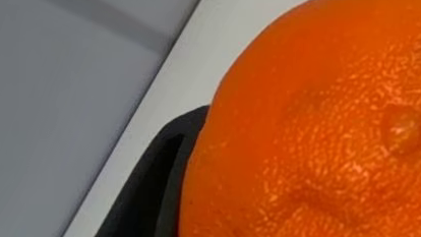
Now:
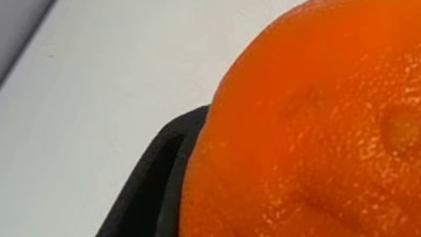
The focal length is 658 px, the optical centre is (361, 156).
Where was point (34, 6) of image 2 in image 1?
[139, 95]
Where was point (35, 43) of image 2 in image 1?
[139, 112]
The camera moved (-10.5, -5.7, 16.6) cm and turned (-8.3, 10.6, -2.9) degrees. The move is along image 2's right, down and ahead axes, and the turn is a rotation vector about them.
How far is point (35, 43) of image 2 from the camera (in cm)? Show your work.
Match in image 1: (139, 112)
Lens distortion: small
With the camera's turn undone = (139, 112) rotated by (8.3, -10.6, 2.9) degrees = (-9, -10)
Shift in y = -10 − 43 = -53 px
Pixels from centre = -10 − 156 = -166 px
Depth = (focal length × move down − pixels from centre × move ahead) / shift = (658 × (-5.7) − (-166) × 16.6) / (-53) = (-3750.6 − (-2755.6)) / (-53) = -995 / (-53) = 18.8 cm
